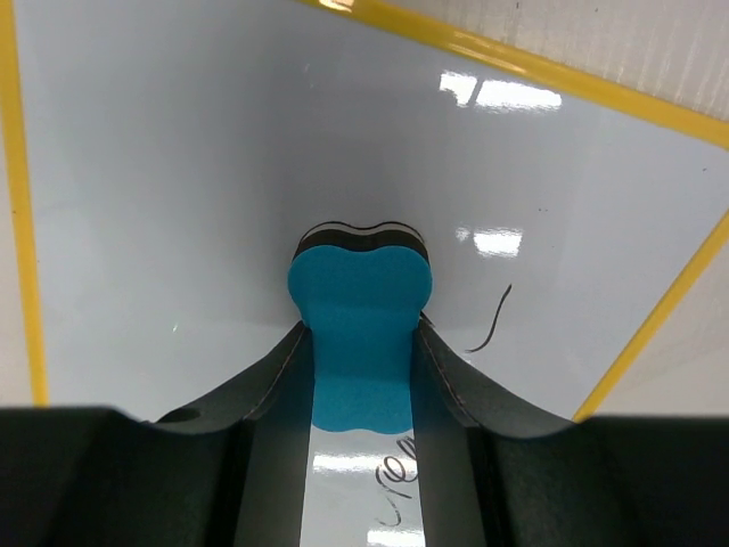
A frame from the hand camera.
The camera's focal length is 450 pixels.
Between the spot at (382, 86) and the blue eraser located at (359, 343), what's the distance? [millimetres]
Around 73 mm.

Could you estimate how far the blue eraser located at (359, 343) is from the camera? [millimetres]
Maybe 132 mm.

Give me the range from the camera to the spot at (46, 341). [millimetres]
About 167 mm from the camera.

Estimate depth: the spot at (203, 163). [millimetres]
The camera is 132 mm from the spot at (203, 163).

